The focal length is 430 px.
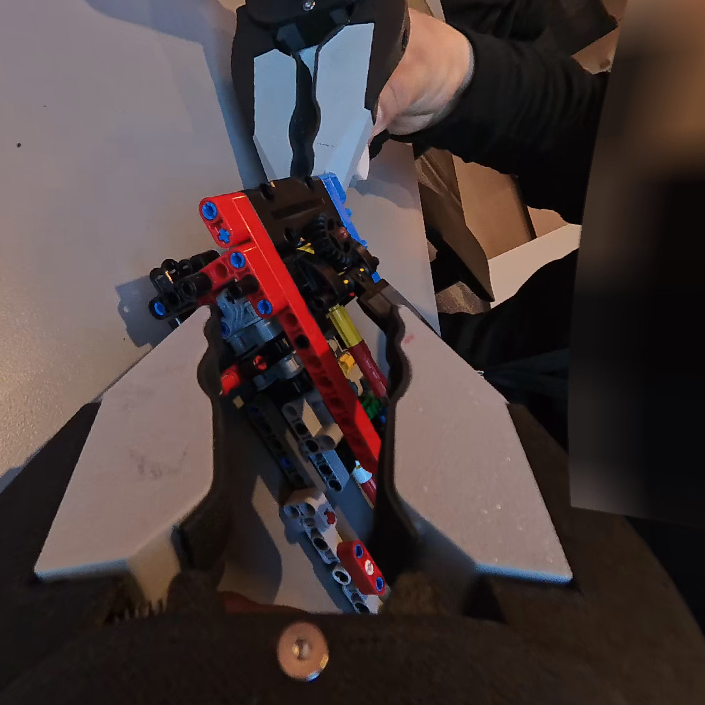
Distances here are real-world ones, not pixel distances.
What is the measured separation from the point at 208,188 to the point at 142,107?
0.041 metres

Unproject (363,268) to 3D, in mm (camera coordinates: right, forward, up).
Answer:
(3, 165, 32)

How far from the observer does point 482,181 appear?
435.4 cm

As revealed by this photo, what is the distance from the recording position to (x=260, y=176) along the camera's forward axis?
232mm

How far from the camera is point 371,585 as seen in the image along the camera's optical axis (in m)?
0.159

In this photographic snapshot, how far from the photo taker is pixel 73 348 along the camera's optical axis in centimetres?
12.0

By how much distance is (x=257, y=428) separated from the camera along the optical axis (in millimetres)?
159

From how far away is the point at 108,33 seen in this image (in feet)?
0.570

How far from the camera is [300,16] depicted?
0.681 feet

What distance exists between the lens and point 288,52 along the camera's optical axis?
0.729ft

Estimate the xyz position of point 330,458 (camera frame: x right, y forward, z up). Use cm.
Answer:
(-0.9, 15.7, -3.8)

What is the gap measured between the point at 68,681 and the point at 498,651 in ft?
0.158

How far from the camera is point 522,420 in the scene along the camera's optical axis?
0.092 meters

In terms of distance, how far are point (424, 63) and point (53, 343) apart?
252 mm

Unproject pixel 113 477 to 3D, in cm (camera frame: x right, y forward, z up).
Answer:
(-4.2, 7.1, -2.2)
